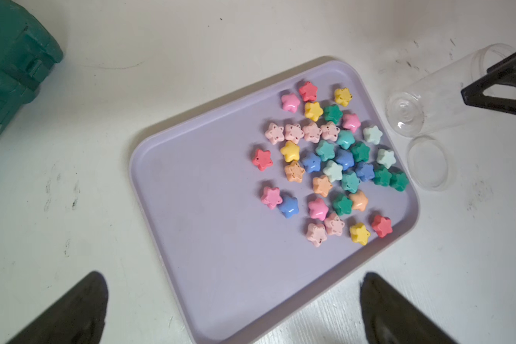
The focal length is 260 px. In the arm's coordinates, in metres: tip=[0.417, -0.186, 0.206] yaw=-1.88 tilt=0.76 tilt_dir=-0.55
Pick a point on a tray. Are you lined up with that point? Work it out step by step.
Tray: pixel (205, 230)
Going straight down, the gripper lands at: (196, 240)
Error right in the picture ≈ 0.010 m
Error up in the picture ≈ 0.009 m
Picture right, in the arm's axes = (cos(yaw), sin(yaw)) = (cos(-1.88), sin(-1.88)) = (-0.304, -0.953)
Picture up, in the arm's axes = (-sin(yaw), cos(yaw)) = (0.953, -0.304)
Move = error right × picture right + error up × picture up = 0.010 × (-0.304, -0.953) + 0.009 × (0.953, -0.304) = (0.006, -0.012) m
Target = tip + move = (0.417, -0.186) + (0.006, -0.012) = (0.423, -0.198) m
Distance to move = √(0.006² + (-0.012)²) = 0.013 m
Lined up (within 0.02 m)? 0.013 < 0.02, so yes
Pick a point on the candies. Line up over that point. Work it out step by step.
Candies: pixel (332, 171)
Going straight down, the gripper lands at: (196, 240)
Error right in the picture ≈ 0.156 m
Error up in the picture ≈ 0.071 m
Picture right, in the arm's axes = (cos(yaw), sin(yaw)) = (cos(-1.88), sin(-1.88)) = (-0.304, -0.953)
Picture up, in the arm's axes = (-sin(yaw), cos(yaw)) = (0.953, -0.304)
Move = error right × picture right + error up × picture up = 0.156 × (-0.304, -0.953) + 0.071 × (0.953, -0.304) = (0.020, -0.170) m
Target = tip + move = (0.417, -0.186) + (0.020, -0.170) = (0.437, -0.356) m
Distance to move = √(0.020² + (-0.170)²) = 0.171 m
Lined up already (within 0.02 m)? 0.171 ≥ 0.02, so no
